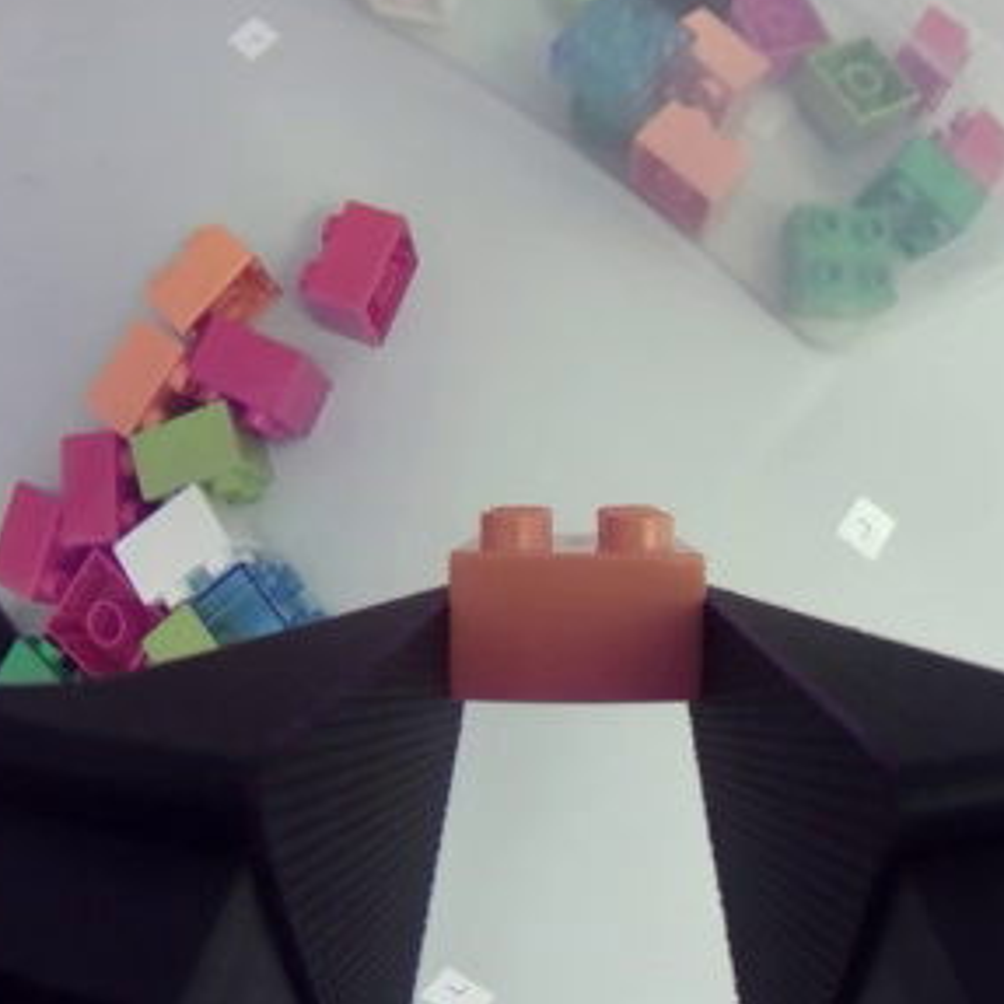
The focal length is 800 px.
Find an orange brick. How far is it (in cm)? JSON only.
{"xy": [575, 610], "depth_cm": 9.0}
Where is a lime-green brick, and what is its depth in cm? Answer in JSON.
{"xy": [194, 449], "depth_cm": 19.5}
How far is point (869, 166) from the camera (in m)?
0.159
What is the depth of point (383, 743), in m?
0.067
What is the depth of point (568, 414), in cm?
23.8
